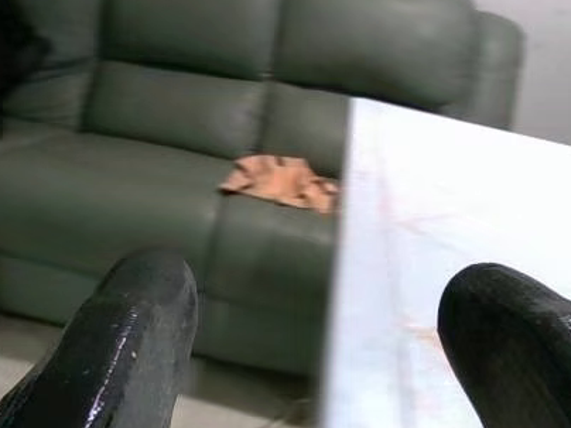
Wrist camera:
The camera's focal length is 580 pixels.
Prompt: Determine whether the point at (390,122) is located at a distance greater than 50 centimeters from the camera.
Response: yes

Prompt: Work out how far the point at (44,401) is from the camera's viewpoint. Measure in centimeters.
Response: 6.1 centimeters, roughly.

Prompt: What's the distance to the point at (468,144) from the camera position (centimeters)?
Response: Close to 73.1 centimeters.

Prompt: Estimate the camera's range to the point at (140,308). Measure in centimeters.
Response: Looks like 7.4 centimeters.

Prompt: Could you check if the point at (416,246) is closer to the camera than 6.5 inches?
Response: no

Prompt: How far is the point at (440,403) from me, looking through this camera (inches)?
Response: Estimated at 9.8 inches.

